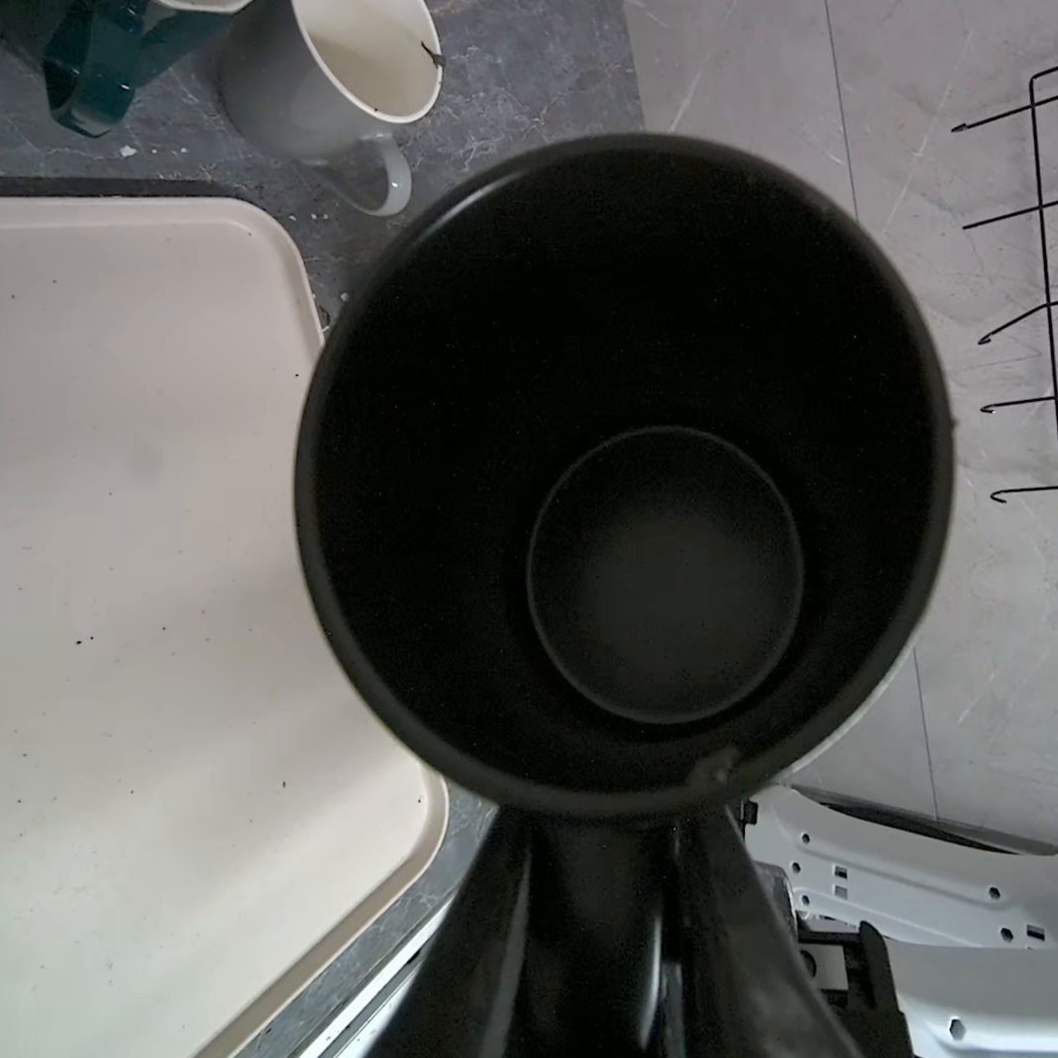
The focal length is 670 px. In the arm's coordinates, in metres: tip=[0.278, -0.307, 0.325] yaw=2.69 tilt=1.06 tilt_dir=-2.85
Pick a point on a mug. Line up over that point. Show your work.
Mug: pixel (323, 108)
Where the gripper would land: (30, 665)
Error right in the picture: about 0.065 m
Error up in the picture: about 0.239 m
Picture right, in the arm's axes = (cos(yaw), sin(yaw)) = (cos(2.69), sin(2.69)) = (-0.900, 0.436)
Picture up, in the arm's axes = (-sin(yaw), cos(yaw)) = (-0.436, -0.900)
Move = error right * picture right + error up * picture up = 0.065 * (-0.900, 0.436) + 0.239 * (-0.436, -0.900) = (-0.163, -0.187) m
New position = tip + move = (0.278, -0.307) + (-0.163, -0.187) = (0.115, -0.494) m
Length of the move = sqrt((-0.163)^2 + (-0.187)^2) = 0.248 m
Lined up before moving (within 0.02 m)? 0.248 >= 0.02, so no
